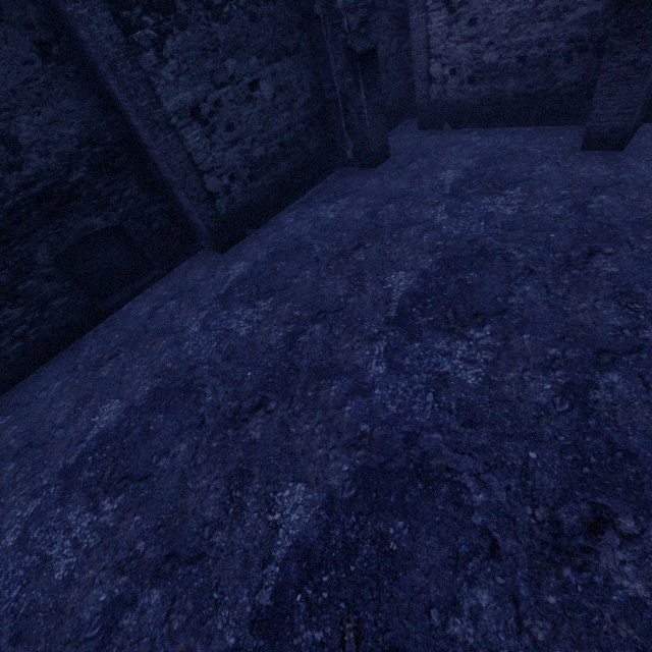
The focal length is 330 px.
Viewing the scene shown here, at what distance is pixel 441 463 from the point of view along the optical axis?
3023 mm

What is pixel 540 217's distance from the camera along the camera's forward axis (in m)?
4.99

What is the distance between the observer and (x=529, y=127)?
7133 mm

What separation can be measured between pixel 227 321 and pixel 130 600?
11.7ft

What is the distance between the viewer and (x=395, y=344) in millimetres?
4113

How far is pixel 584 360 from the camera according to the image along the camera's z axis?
3301mm

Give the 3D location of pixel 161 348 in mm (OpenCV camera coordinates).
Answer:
(-2748, 383, 5445)

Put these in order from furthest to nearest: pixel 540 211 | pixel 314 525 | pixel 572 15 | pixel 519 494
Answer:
pixel 572 15, pixel 540 211, pixel 314 525, pixel 519 494

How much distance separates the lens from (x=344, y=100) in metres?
7.28

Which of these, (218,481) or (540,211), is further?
(540,211)

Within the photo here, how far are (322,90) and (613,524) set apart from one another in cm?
880

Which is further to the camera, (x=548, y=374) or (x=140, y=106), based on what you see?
(x=140, y=106)

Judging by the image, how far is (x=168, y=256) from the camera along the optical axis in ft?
23.4

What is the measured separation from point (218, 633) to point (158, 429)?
2390 mm

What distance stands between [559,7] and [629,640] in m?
8.67

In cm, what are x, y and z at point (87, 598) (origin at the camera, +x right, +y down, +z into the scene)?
(-227, 259, 310)

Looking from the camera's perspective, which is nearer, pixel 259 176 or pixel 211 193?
pixel 211 193

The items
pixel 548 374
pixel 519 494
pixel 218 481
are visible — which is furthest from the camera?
pixel 218 481

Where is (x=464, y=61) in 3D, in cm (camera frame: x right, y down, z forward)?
(304, -582, 717)

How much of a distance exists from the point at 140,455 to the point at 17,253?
4140 mm

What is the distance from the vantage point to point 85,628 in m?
2.93

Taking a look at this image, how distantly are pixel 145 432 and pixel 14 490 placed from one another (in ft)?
6.01

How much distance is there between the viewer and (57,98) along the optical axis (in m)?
5.08
